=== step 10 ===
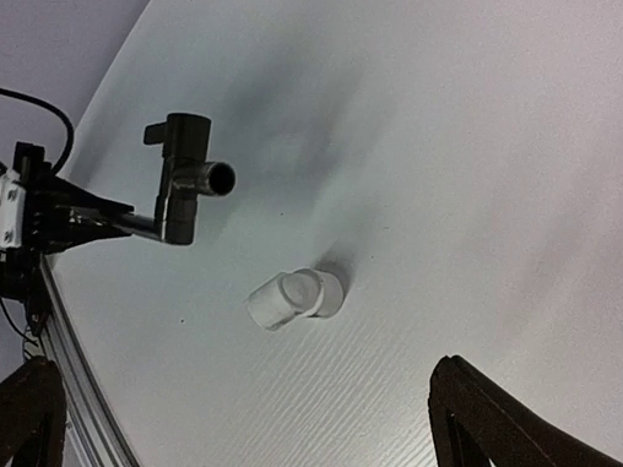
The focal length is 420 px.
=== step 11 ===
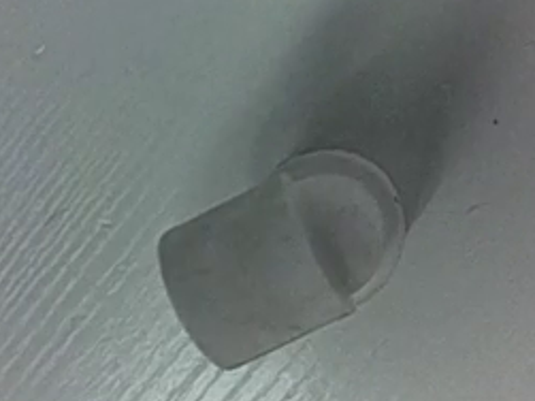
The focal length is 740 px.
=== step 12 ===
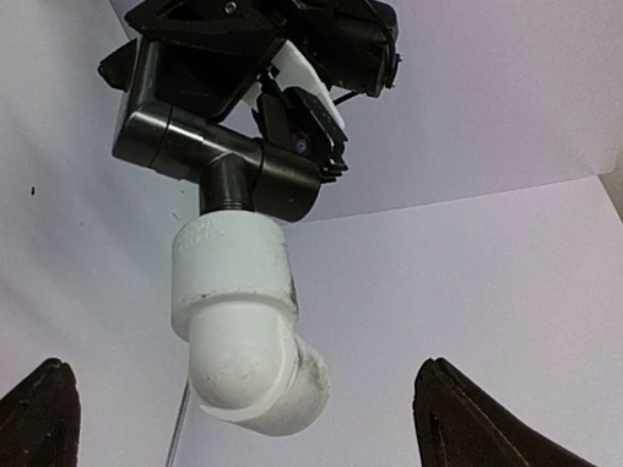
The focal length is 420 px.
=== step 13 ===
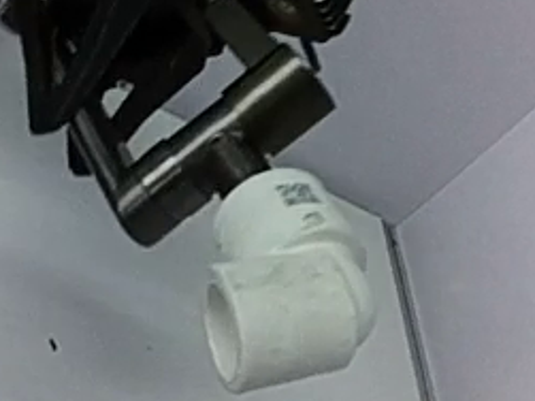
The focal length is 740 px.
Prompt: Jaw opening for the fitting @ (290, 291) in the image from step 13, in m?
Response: 0.044 metres

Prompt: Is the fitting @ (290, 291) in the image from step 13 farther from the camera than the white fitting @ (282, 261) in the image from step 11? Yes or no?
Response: yes

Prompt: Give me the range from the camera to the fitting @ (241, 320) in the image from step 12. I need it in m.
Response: 0.101 metres

